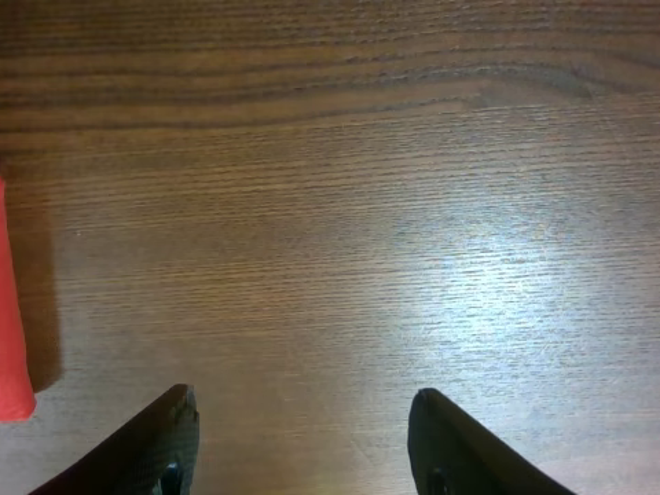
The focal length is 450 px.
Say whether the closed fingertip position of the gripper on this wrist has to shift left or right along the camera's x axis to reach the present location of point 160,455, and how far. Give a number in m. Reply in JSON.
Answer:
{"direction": "left", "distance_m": 0.022}

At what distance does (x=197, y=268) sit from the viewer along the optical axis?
207 millimetres

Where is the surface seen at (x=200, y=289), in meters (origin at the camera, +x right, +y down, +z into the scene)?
(-0.063, 0.020, 0.213)

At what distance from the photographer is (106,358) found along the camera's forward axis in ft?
0.74

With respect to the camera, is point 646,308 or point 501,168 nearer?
point 501,168

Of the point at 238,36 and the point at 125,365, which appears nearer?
the point at 238,36

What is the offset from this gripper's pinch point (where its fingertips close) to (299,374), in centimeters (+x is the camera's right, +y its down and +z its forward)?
(-1.1, 3.4, 14.6)

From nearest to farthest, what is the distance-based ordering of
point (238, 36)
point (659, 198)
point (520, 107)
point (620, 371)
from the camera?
point (238, 36), point (520, 107), point (659, 198), point (620, 371)

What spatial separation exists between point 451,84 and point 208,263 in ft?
0.43

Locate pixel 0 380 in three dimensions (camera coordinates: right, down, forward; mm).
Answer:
(-153, 62, 197)

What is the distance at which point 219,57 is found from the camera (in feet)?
0.55

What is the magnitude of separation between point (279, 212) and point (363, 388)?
114 mm

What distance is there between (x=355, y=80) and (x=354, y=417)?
183mm

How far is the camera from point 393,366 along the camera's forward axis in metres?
0.24

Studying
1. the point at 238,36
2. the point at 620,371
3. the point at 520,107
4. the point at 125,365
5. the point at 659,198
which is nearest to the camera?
the point at 238,36

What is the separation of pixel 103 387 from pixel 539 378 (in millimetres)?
240

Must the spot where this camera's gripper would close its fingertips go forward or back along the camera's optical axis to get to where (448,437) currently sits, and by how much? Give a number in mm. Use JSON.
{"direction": "back", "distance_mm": 21}

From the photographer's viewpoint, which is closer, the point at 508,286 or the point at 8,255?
the point at 8,255

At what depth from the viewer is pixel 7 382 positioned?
0.20 metres

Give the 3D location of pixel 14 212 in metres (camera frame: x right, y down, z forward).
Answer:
(-0.140, -0.016, 0.188)

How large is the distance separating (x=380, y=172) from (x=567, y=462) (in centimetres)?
23.1

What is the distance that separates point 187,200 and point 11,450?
7.86 inches

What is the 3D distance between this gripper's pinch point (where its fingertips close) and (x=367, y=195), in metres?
0.12

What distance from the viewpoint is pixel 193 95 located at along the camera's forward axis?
17.3 cm

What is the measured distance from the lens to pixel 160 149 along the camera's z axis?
18.1cm

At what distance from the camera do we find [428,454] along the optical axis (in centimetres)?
8.4

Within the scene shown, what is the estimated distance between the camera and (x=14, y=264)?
7.84 inches
